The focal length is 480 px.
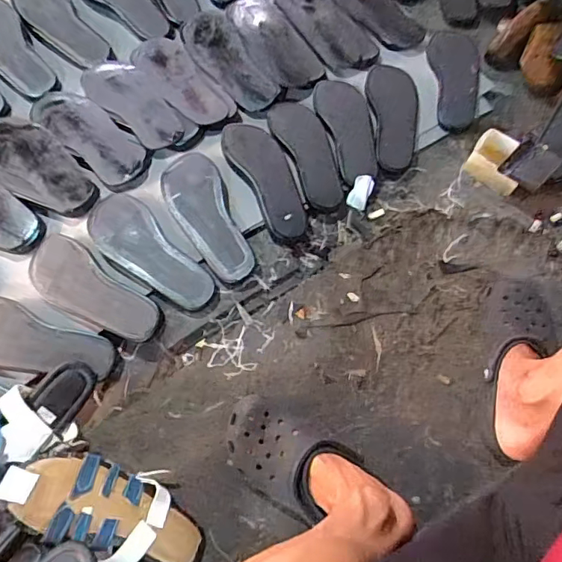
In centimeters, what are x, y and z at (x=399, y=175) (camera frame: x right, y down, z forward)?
(20.5, -18.3, 83.5)

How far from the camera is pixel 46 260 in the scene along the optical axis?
0.716 m

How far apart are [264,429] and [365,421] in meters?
0.153

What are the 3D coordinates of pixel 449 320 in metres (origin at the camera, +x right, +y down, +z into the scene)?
(0.254, 0.059, 0.730)

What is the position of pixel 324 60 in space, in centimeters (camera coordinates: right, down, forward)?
(8.2, -41.1, 90.3)

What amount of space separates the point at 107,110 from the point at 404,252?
56.0cm

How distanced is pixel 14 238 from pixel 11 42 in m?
0.415

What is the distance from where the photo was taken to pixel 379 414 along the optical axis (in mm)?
683

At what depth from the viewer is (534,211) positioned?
82.4cm

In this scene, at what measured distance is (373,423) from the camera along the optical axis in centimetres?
67.9

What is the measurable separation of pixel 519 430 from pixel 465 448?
3.53 inches

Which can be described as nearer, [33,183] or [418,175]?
[33,183]

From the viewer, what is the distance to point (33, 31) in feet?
2.986

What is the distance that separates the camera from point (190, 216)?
73.3 cm

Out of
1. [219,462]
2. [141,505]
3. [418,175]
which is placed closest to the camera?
[141,505]

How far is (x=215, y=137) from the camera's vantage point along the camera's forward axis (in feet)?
2.625

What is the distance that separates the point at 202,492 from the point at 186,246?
341 millimetres

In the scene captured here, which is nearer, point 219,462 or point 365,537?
point 365,537

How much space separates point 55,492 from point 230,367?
0.258 meters

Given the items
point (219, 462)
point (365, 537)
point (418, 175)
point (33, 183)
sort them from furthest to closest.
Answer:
point (418, 175), point (33, 183), point (219, 462), point (365, 537)

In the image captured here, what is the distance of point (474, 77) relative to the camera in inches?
35.64

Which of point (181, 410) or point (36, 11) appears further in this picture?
point (36, 11)

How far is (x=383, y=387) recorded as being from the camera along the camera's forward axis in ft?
2.279
